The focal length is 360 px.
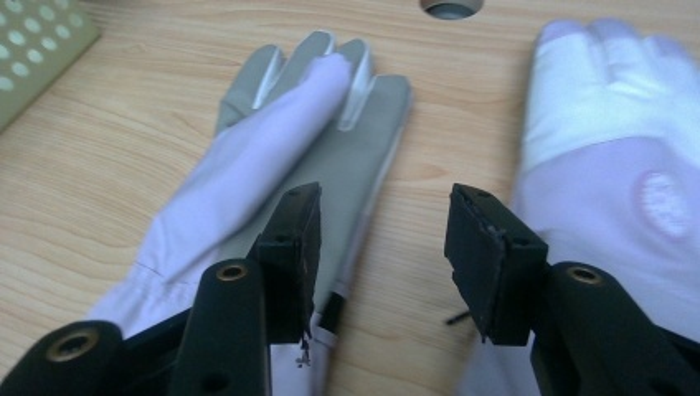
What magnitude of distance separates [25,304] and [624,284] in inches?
11.07

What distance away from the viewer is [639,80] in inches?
6.81

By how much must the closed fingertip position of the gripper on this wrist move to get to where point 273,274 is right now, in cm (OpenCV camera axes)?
(-2.5, 0.9, -3.8)

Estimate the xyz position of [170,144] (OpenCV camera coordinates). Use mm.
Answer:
(-119, -36, 238)

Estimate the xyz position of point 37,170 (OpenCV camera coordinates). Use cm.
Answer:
(-20.9, -1.8, 23.8)

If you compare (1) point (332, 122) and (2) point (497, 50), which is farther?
(2) point (497, 50)

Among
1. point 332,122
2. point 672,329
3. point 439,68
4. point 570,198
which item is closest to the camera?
point 672,329

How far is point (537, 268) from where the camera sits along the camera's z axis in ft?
0.236

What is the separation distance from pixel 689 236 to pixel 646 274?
28 millimetres

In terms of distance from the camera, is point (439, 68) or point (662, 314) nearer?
point (662, 314)

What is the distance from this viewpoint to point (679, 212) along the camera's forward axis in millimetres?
142

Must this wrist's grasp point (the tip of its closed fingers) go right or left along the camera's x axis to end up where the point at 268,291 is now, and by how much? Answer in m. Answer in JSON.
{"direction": "left", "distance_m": 0.026}

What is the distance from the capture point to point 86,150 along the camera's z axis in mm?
243

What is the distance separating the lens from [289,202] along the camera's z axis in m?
0.094

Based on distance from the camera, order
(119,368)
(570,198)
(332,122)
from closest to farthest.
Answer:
(119,368) → (570,198) → (332,122)

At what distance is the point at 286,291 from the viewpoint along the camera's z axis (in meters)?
0.075

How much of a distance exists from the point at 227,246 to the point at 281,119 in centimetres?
6.4

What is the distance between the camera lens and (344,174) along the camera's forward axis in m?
0.178

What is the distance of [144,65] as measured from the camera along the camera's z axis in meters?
0.284

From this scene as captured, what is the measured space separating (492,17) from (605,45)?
3.82 inches

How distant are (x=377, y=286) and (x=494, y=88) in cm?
15.2

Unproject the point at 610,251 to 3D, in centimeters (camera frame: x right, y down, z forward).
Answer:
(10.0, 2.1, 13.7)

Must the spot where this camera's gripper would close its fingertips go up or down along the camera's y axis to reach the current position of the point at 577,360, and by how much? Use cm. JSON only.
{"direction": "down", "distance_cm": 1.8}

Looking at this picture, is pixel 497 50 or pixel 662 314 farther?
pixel 497 50

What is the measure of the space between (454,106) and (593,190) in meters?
0.103

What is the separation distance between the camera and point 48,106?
0.271 meters

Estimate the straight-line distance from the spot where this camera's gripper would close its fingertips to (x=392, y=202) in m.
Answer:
0.088
